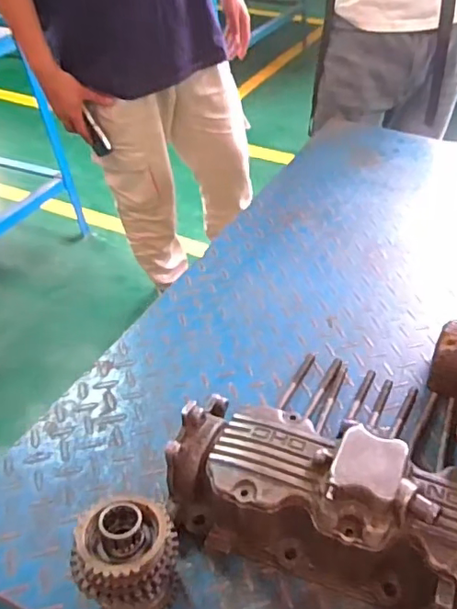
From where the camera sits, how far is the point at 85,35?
49.57 inches

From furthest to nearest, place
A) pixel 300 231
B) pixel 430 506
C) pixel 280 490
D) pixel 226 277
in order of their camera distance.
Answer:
pixel 300 231 → pixel 226 277 → pixel 280 490 → pixel 430 506

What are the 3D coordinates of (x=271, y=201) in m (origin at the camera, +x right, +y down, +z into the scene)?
(0.083, -0.178, 0.963)

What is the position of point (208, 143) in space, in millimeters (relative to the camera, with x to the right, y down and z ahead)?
(-42, -429, 1526)

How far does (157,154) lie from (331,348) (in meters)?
0.946

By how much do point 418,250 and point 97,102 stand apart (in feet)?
2.819

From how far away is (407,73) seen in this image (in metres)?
1.193

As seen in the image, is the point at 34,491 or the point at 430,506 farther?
the point at 34,491

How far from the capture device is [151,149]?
4.698 ft

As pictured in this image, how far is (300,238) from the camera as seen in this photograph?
2.821 ft

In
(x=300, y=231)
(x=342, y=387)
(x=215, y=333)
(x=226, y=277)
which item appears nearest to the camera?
(x=342, y=387)

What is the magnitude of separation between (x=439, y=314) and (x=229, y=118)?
981mm

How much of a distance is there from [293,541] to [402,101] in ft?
3.570

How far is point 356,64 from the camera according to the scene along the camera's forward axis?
1.213 metres

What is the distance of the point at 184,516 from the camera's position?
1.585 feet

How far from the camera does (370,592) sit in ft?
1.380

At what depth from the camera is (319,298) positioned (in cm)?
74.5

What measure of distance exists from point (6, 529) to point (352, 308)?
1.605ft

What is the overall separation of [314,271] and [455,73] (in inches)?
28.82

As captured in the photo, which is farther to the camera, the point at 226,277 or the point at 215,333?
the point at 226,277

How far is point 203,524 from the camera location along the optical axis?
483 mm

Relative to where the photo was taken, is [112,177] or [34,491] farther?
[112,177]

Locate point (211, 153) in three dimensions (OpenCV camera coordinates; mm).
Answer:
(-33, -409, 1548)
